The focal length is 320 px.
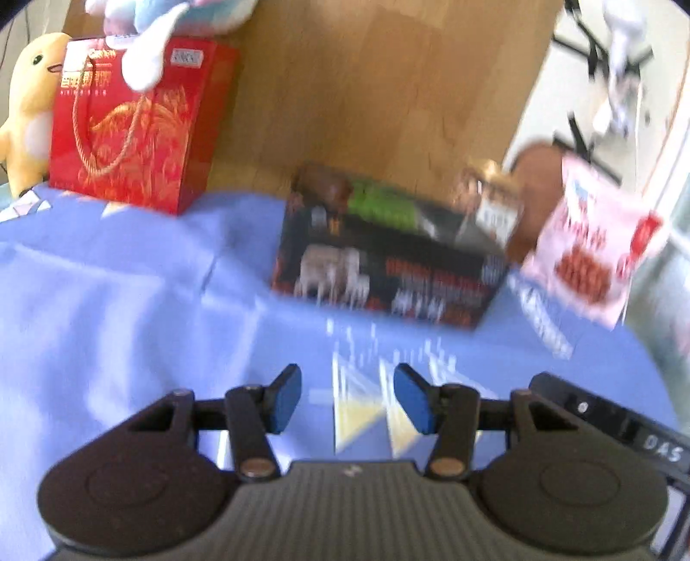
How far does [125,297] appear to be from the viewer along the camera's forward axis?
0.619ft

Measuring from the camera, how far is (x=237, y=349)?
0.20 m

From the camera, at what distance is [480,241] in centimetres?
31.2

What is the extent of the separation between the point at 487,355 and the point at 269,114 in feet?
1.28

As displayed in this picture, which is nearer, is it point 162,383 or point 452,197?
point 162,383

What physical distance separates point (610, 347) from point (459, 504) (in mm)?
503

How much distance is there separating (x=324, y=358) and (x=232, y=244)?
0.484 feet

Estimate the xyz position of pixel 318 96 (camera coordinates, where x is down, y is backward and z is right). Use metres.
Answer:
(-0.263, -0.360, -0.045)

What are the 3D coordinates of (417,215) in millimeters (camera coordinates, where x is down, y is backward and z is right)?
(-88, -336, 71)

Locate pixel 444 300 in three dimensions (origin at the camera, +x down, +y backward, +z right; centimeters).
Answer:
(0.3, -27.4, 8.1)

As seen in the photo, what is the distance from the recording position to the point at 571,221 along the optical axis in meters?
0.42

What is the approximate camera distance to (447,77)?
347 millimetres

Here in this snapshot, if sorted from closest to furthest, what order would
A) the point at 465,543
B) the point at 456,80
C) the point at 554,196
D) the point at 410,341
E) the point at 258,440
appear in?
1. the point at 465,543
2. the point at 258,440
3. the point at 410,341
4. the point at 456,80
5. the point at 554,196

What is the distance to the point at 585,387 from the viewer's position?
27.9 centimetres

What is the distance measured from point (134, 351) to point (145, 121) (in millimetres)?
237

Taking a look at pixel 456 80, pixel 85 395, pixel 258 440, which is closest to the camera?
pixel 258 440

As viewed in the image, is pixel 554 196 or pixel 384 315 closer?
pixel 384 315

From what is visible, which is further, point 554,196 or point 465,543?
point 554,196

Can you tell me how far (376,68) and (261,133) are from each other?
0.18 metres

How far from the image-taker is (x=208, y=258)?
25.5 centimetres

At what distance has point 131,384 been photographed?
14.6 cm

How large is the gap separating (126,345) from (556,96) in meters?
0.62

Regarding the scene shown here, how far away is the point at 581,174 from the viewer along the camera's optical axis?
0.39 meters
